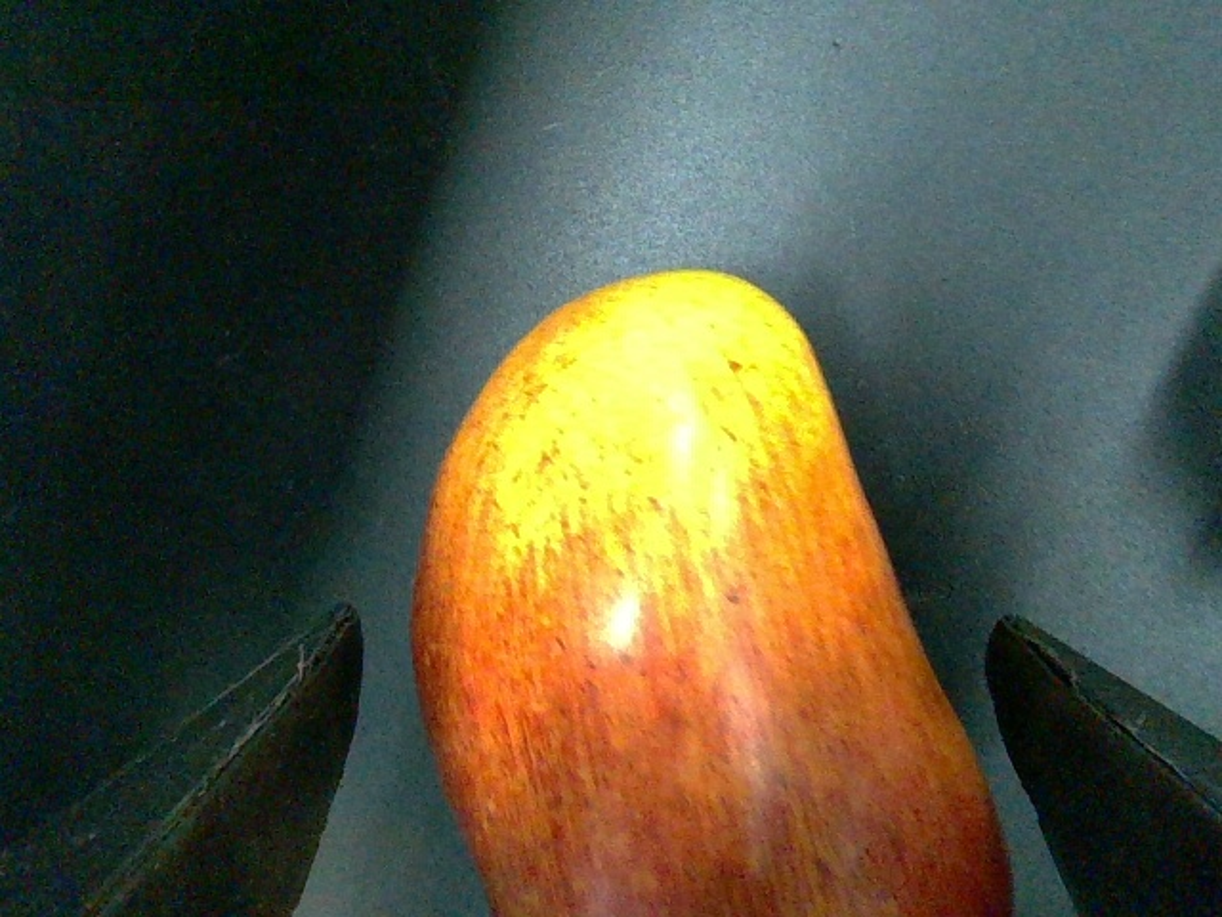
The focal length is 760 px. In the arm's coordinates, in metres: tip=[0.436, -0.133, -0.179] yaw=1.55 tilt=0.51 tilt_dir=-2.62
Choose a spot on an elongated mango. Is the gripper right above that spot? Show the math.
Elongated mango: at (671, 572)
Spot straight below the gripper: (671, 638)
Offset right in the image: about 0.005 m
Offset up in the image: about 0.015 m
Image right, in the arm's axes = (cos(yaw), sin(yaw)) = (cos(1.55), sin(1.55)) = (0.021, 1.000)
Image up, in the arm's axes = (-sin(yaw), cos(yaw)) = (-1.000, 0.021)
Move = offset right * image right + offset up * image up = 0.005 * (0.021, 1.000) + 0.015 * (-1.000, 0.021) = (-0.015, 0.005) m
Target = tip + move = (0.436, -0.133) + (-0.015, 0.005) = (0.421, -0.128) m
Distance to move = sqrt((-0.015)^2 + 0.005^2) = 0.016 m
Lined up (within 0.02 m)? 0.016 < 0.02, so yes
